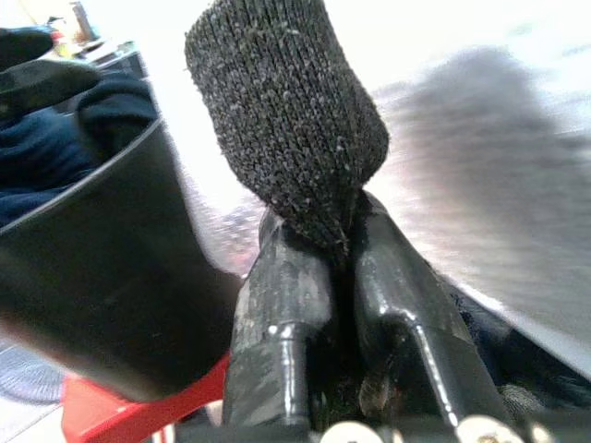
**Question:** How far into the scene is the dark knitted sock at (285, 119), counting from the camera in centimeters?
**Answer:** 6.0 cm.

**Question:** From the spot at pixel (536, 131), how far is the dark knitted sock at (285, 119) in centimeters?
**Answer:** 7.1 cm.

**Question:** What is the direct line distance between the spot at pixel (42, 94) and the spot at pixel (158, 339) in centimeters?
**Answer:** 22.9 cm.

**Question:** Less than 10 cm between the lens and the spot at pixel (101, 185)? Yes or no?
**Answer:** No.

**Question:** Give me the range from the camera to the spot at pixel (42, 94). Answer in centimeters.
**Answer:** 25.5 cm.

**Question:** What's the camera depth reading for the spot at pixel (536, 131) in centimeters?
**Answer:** 9.4 cm.

